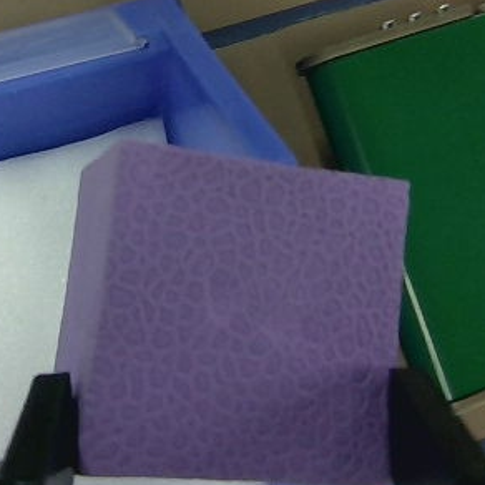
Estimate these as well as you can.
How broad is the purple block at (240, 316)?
2.6in

